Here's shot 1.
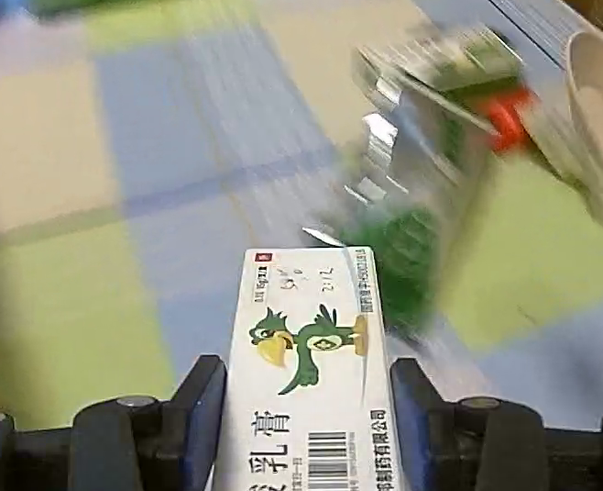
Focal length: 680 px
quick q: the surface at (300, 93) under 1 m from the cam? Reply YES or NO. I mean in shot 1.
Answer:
YES.
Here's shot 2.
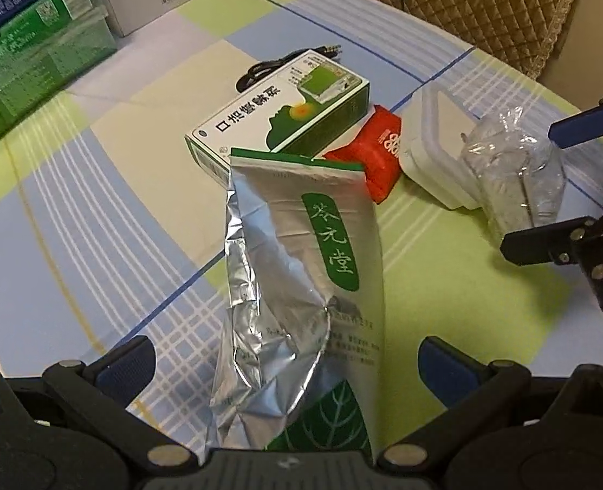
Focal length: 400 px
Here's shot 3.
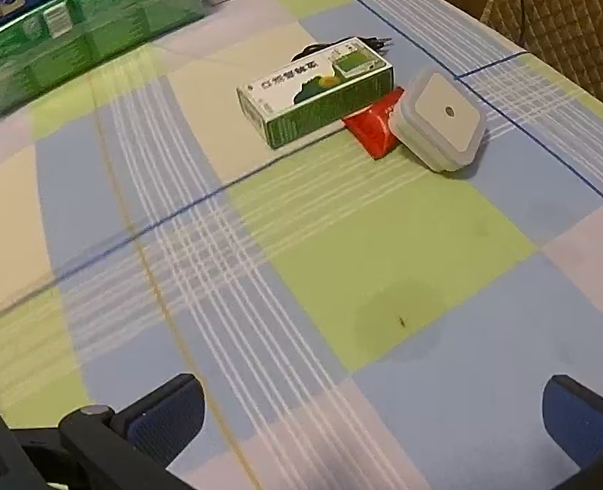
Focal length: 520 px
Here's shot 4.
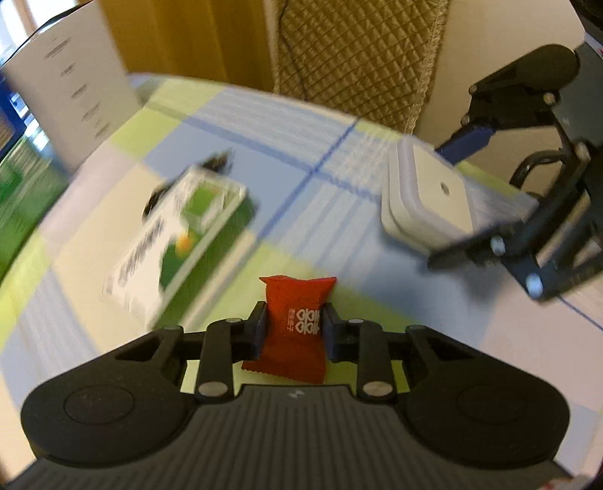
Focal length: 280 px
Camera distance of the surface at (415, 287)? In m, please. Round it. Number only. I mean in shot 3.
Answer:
0.31
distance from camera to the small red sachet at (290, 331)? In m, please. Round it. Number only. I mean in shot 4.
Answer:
0.14
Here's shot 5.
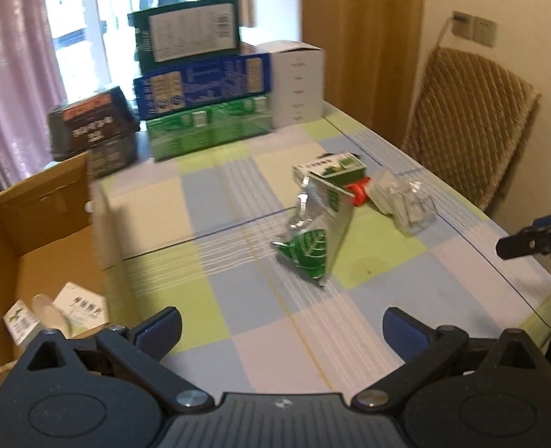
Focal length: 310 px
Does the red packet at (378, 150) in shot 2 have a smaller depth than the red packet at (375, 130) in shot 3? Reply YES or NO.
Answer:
YES.
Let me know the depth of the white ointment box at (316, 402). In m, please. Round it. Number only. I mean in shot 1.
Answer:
0.15
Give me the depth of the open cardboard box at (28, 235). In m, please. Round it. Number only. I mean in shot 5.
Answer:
0.40
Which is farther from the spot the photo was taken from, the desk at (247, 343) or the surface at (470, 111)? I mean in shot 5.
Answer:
surface at (470, 111)
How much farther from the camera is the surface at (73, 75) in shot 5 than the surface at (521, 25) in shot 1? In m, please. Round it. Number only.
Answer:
0.71
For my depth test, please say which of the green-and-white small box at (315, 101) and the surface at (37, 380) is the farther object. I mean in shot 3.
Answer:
green-and-white small box at (315, 101)
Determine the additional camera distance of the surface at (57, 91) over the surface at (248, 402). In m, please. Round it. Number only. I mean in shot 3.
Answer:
0.21
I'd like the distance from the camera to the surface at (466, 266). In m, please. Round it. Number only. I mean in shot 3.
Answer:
0.31
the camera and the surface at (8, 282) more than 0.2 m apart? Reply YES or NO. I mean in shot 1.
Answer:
YES.
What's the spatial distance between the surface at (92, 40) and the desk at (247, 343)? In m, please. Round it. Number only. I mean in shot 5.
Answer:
1.71
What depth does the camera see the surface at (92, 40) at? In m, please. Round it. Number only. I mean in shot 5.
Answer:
1.21
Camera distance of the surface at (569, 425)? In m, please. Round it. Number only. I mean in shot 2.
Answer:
0.06
